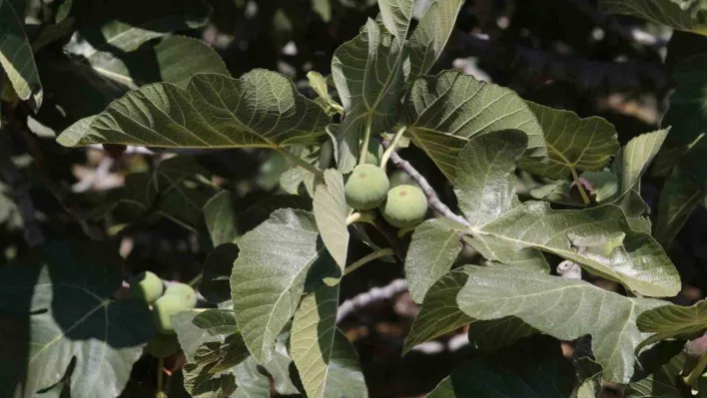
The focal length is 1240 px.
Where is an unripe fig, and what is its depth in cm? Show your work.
Location: (366, 188)
Edges: (353, 207), (378, 168)
Apparent size = √((378 − 353)² + (207 − 168)²) = 46 px
Real size ≈ 3.0 cm
Distance = focal length × real size ÷ apparent size = 1240 × 3.0 ÷ 46 = 80.9 cm
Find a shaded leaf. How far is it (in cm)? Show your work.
Location: (207, 115)
Edges: (57, 139), (321, 109)
Apparent size = √((321 − 57)² + (139 − 109)²) = 266 px
Real size ≈ 17.3 cm
Distance = focal length × real size ÷ apparent size = 1240 × 17.3 ÷ 266 = 80.6 cm
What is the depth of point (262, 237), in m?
0.80
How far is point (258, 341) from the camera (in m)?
0.78
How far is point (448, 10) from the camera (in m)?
0.81
